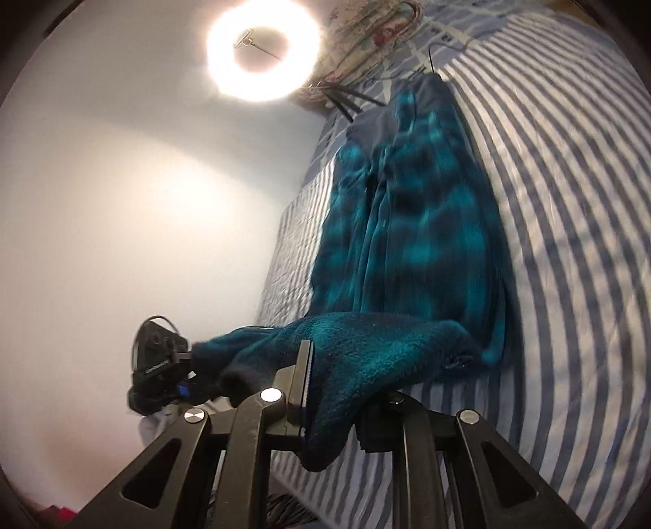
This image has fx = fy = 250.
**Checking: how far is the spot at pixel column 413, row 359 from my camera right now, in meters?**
0.090m

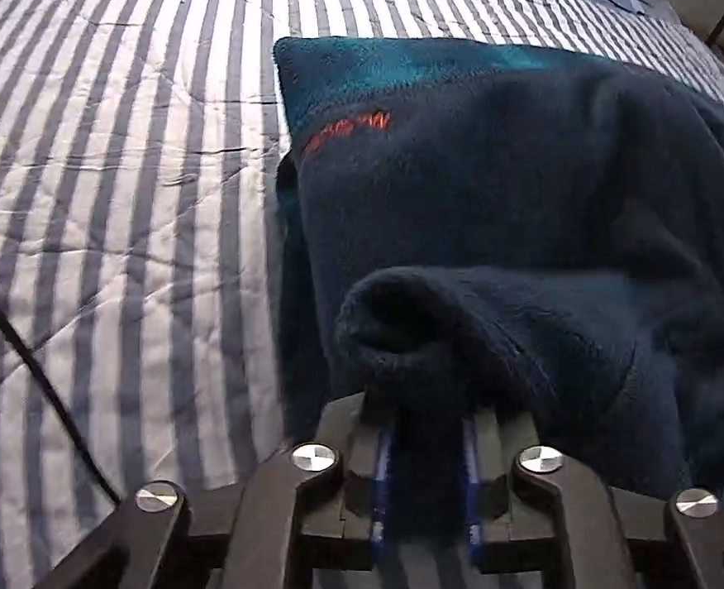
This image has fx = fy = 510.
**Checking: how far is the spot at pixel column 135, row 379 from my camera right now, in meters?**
0.185m

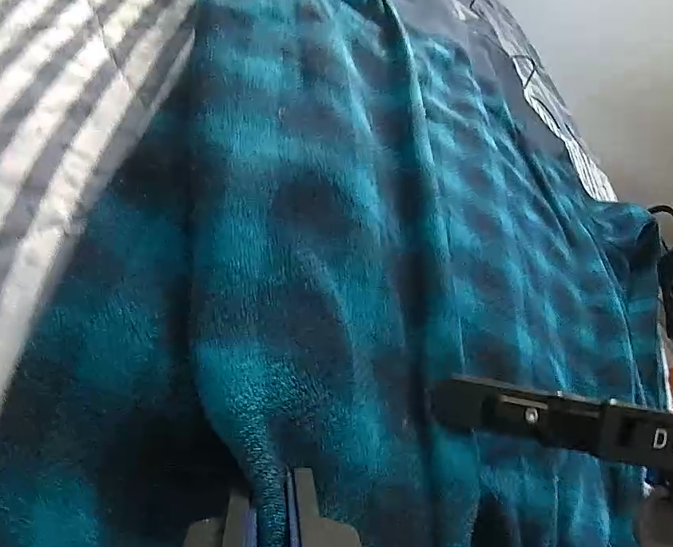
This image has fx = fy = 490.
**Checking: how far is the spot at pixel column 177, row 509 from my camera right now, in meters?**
0.125m

